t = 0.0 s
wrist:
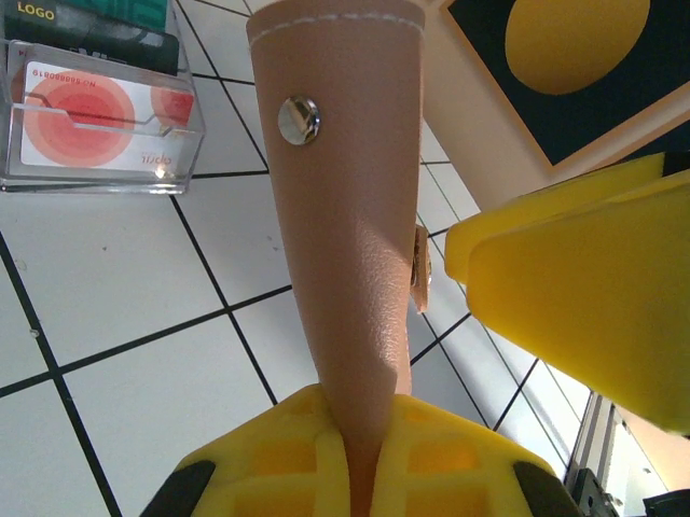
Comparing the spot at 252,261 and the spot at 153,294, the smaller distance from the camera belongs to the spot at 153,294.
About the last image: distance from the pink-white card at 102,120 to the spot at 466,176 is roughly 58.9 cm
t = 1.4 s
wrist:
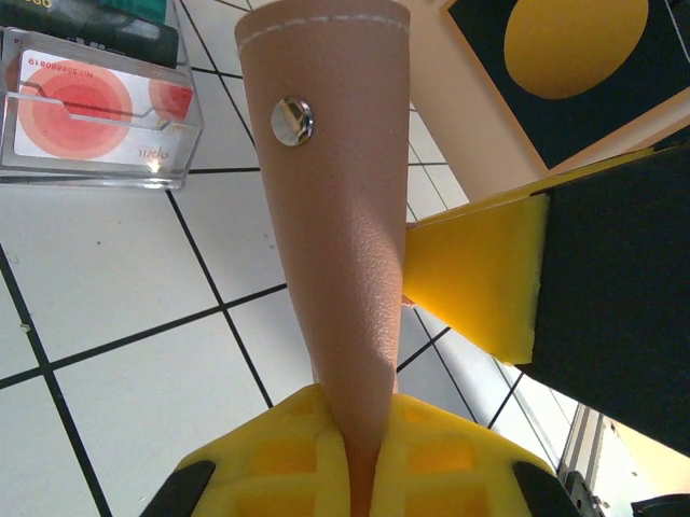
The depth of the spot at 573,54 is 60.3 cm.
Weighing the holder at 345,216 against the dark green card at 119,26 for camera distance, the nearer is the holder.
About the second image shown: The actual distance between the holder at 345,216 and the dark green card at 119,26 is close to 25.3 cm.
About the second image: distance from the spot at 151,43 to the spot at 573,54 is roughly 58.9 cm
